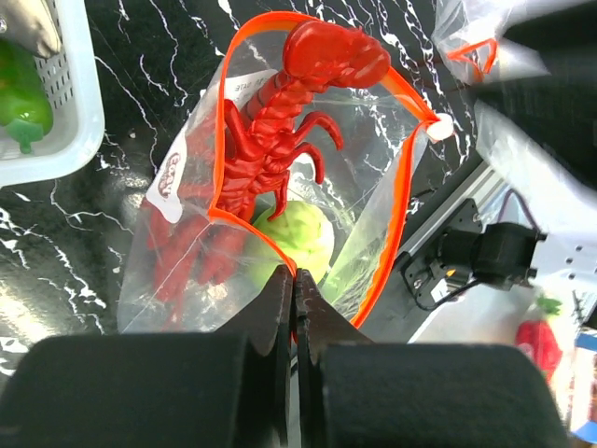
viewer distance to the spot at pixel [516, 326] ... 741 millimeters
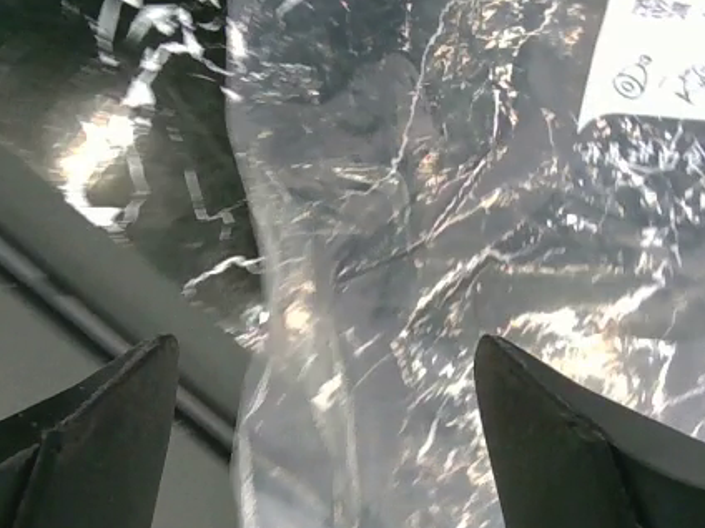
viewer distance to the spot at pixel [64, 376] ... 234 millimeters
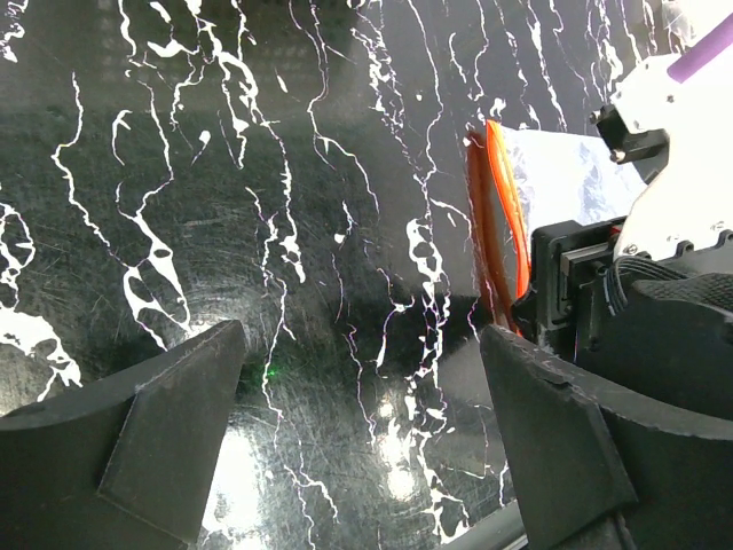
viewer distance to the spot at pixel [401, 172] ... 295 millimeters
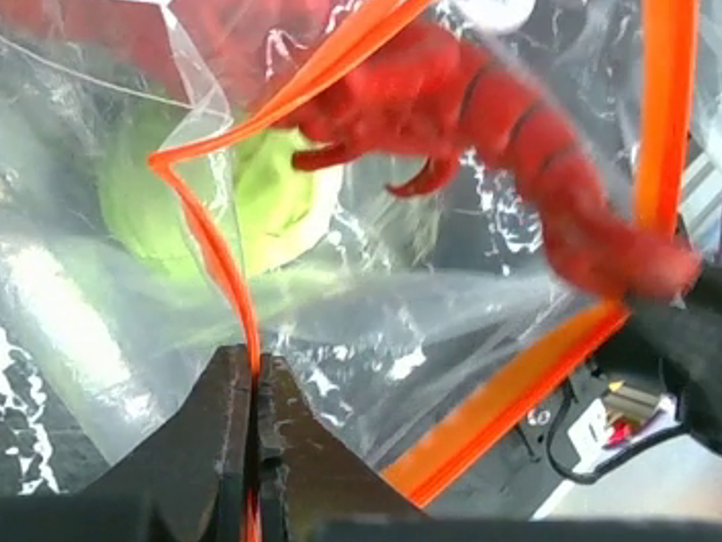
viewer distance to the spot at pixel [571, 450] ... 581 millimeters
